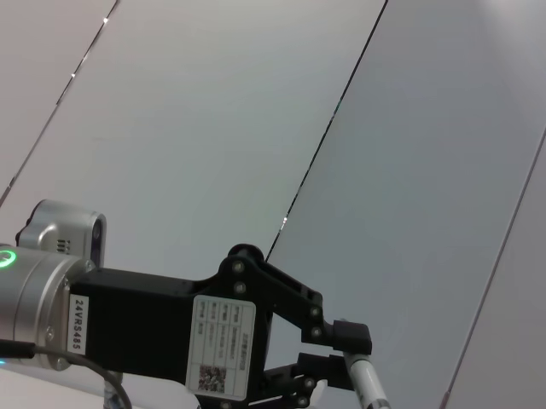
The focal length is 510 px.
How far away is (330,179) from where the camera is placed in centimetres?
84.8

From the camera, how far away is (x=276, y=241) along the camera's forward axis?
0.88m

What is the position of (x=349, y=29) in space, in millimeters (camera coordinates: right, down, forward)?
(125, -314, 922)

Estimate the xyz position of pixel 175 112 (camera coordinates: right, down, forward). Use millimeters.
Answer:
(-153, -138, 766)

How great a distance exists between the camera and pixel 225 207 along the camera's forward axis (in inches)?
32.39

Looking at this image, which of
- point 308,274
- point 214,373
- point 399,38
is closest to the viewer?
point 214,373

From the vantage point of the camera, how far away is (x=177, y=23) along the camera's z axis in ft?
2.48

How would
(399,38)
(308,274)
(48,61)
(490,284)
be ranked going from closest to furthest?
(490,284)
(48,61)
(308,274)
(399,38)

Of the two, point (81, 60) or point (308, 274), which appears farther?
point (308, 274)

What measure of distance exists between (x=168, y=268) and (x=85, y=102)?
0.27 meters

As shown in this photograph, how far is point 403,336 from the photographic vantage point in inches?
24.15

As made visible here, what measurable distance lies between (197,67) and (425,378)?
0.53m

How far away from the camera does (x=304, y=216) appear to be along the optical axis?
85.1 centimetres

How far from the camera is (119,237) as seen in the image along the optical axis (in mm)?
739

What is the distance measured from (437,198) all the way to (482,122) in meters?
0.11

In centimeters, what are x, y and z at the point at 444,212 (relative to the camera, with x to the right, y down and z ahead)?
(20.9, 0.8, 65.3)

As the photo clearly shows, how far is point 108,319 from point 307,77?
711 mm

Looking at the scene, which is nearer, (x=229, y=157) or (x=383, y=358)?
(x=383, y=358)

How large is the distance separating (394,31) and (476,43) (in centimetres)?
18.9

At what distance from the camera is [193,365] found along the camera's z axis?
0.24 metres

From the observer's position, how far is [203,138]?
79.3 cm

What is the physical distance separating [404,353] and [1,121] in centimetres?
56.4

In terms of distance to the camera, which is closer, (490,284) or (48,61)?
(490,284)
